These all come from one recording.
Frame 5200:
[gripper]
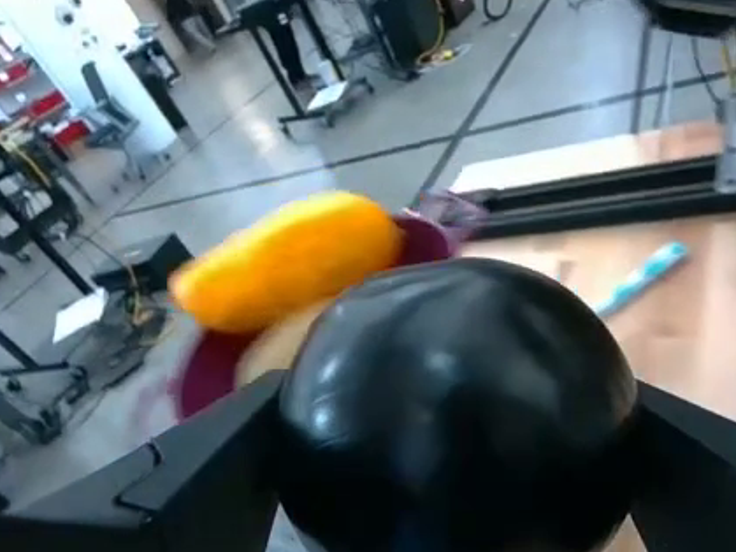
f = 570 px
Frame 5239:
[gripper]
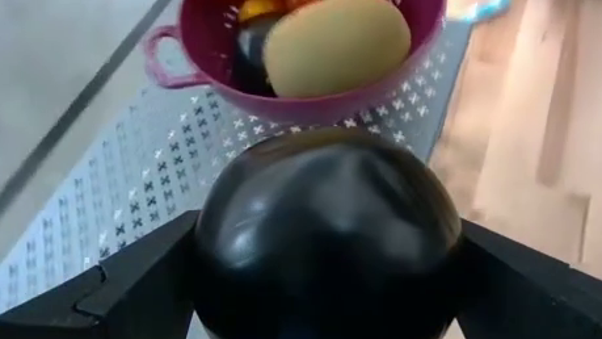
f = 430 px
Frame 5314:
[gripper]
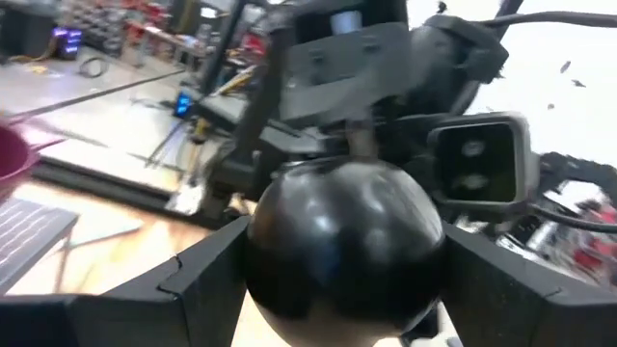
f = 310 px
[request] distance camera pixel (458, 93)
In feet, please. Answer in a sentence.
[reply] Relative to the camera, pixel (458, 93) sits at a depth of 0.7 feet.
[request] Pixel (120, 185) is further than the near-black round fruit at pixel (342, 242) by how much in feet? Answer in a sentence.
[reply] With the near-black round fruit at pixel (342, 242) set to zero depth, pixel (120, 185) sits at 1.7 feet.
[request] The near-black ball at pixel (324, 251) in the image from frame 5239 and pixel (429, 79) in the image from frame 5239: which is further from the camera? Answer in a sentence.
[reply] Depth comparison of the near-black ball at pixel (324, 251) in the image from frame 5239 and pixel (429, 79) in the image from frame 5239: the farther is pixel (429, 79) in the image from frame 5239.
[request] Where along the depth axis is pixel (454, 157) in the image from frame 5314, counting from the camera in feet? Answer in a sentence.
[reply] The camera sees pixel (454, 157) in the image from frame 5314 at a depth of 0.5 feet.
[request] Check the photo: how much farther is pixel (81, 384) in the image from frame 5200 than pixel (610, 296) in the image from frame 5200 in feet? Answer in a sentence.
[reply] The distance from the camera to pixel (81, 384) in the image from frame 5200 exceeds that to pixel (610, 296) in the image from frame 5200 by 7.7 feet.
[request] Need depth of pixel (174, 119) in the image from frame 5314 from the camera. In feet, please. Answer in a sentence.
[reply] From the look of it, pixel (174, 119) in the image from frame 5314 is 12.3 feet from the camera.
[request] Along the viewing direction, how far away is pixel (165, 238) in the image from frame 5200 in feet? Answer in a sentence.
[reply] Relative to the camera, pixel (165, 238) in the image from frame 5200 sits at a depth of 10.7 feet.
